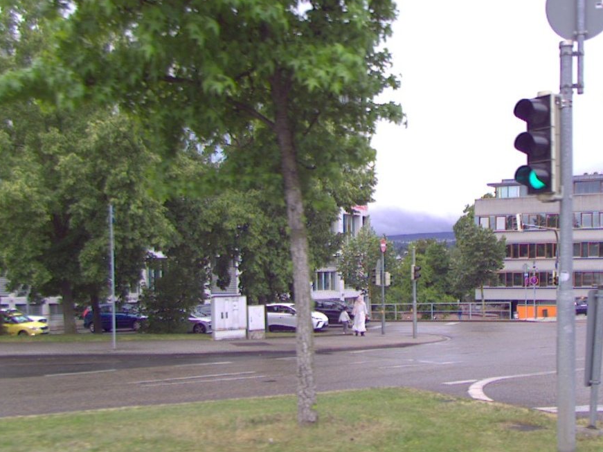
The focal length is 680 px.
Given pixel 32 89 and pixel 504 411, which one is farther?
pixel 504 411

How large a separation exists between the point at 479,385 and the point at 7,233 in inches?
611

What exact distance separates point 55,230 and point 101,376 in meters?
11.4

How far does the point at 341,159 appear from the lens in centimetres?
706

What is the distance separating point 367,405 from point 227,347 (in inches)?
482

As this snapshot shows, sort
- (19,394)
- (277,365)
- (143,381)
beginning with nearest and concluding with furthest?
(19,394) < (143,381) < (277,365)

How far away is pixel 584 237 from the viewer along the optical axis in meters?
74.2

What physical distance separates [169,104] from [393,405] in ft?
14.6

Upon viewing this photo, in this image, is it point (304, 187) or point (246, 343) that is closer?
point (304, 187)

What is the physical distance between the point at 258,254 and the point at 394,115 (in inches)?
740

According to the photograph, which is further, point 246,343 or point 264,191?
point 246,343

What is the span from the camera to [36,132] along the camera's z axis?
72.4 feet

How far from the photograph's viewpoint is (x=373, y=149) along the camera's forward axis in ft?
25.1

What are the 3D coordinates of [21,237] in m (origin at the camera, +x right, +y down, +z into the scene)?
(-7.86, 0.35, 20.42)

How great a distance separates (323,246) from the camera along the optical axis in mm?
26711

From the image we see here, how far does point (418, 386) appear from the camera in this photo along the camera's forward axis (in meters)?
10.8

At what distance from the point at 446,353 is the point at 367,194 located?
838 centimetres

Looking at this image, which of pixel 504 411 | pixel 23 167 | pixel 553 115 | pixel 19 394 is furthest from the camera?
pixel 23 167

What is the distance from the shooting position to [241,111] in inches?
270

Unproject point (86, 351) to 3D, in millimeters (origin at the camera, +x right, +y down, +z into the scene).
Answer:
(-5819, 3319, 19200)

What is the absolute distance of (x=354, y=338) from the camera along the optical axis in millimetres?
23126

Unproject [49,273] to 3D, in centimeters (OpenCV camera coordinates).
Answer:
(-809, 152, 2313)

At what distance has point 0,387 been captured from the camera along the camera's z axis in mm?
12301
